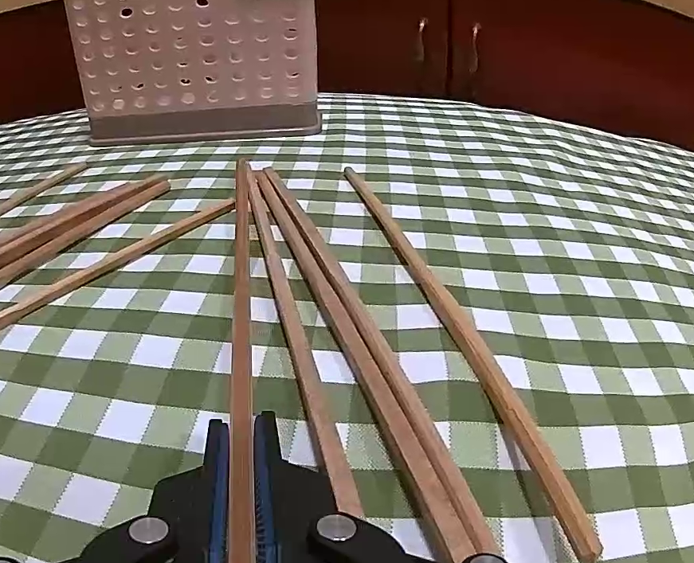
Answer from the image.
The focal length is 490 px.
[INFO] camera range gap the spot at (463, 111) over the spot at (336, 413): 0.283 meters
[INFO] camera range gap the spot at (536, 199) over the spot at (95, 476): 0.161 meters
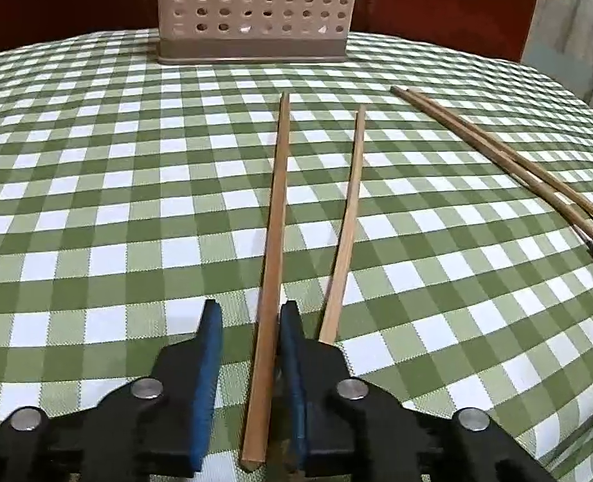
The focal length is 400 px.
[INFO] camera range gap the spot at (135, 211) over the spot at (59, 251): 0.025 meters
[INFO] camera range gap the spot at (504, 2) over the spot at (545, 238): 0.388 meters
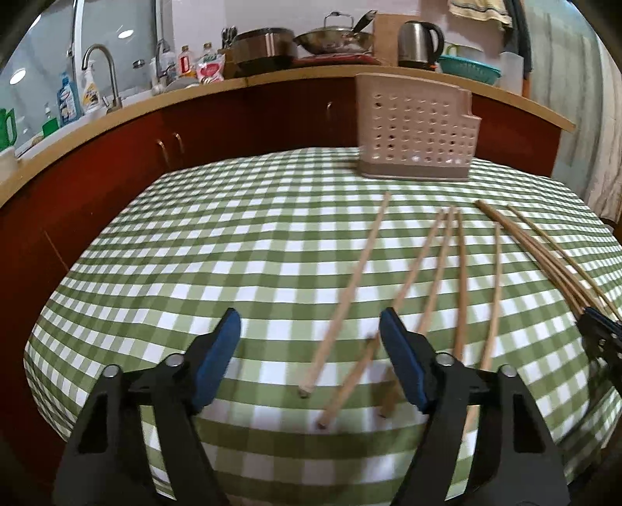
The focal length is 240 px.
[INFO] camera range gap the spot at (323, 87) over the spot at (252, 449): 0.540 meters
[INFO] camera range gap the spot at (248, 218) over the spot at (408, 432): 0.165 meters
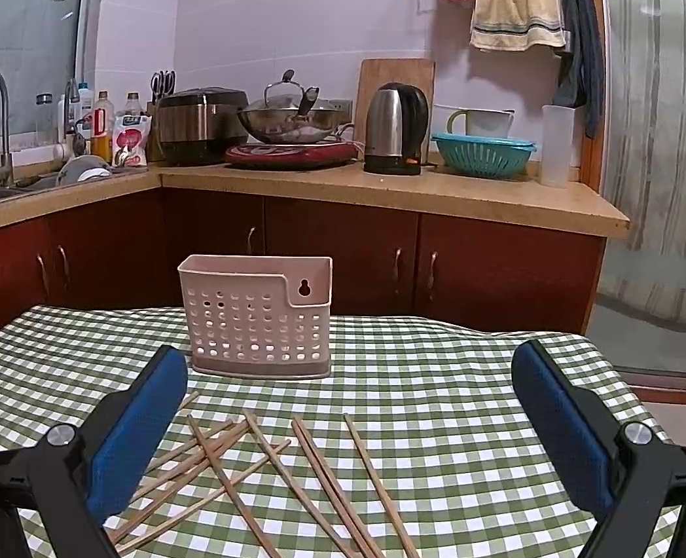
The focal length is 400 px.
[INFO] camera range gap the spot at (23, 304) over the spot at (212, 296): 0.215 meters
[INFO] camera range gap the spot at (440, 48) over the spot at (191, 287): 0.660 meters
